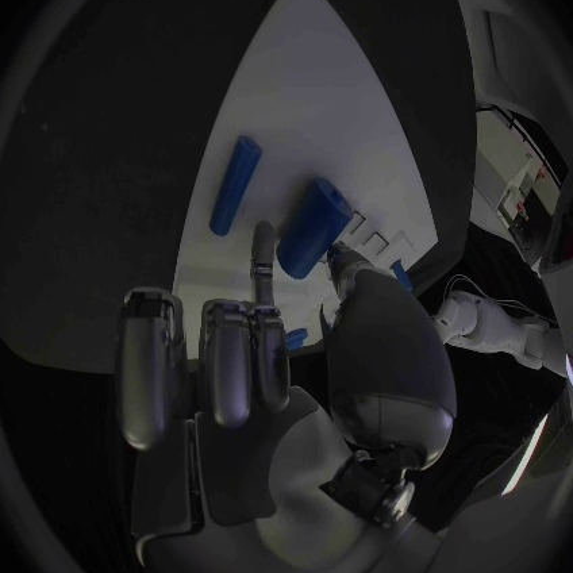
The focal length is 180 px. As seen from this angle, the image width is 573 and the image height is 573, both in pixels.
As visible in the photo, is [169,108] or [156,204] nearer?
[169,108]

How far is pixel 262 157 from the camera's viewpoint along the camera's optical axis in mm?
97

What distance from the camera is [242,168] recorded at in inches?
3.33

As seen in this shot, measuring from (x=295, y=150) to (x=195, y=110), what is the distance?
6.1 centimetres

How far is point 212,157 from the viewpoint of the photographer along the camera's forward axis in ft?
0.289

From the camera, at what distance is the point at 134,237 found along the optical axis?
0.342 ft

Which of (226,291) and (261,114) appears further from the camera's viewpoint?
(226,291)

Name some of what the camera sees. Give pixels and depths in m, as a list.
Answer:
- thick cylinder [312,227]: 0.116 m
- thin cylinder [237,184]: 0.090 m

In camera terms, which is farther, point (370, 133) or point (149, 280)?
point (149, 280)

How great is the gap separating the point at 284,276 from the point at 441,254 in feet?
1.332

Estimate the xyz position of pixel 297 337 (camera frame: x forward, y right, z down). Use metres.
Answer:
(0.345, 0.022, 0.079)

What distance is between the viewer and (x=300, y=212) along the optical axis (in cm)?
12.1

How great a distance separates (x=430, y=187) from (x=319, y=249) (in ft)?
0.519

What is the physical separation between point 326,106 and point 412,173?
4.33 inches

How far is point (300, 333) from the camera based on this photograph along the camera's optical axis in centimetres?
34.1

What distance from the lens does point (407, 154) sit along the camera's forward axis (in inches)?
4.64

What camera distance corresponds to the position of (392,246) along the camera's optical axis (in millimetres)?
213

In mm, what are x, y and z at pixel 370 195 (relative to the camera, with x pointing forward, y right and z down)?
(142, 74, -64)
